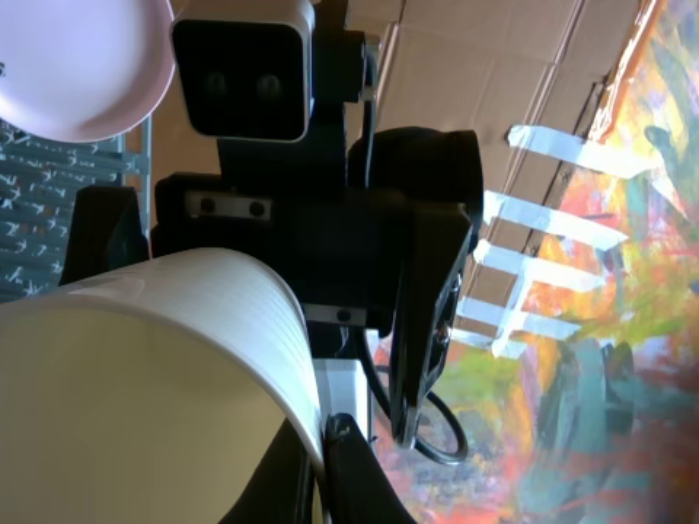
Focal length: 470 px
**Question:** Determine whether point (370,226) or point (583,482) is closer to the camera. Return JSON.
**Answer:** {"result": "point (370,226)"}

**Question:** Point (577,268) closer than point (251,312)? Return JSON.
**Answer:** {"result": false}

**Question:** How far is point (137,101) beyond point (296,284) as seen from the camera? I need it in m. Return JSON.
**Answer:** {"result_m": 0.220}

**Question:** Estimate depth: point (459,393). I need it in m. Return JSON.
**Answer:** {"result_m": 1.161}

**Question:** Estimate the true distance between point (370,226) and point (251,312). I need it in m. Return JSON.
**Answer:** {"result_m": 0.096}

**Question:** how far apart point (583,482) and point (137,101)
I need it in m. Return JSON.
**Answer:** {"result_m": 1.392}

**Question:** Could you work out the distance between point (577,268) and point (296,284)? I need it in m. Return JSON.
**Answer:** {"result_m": 0.954}

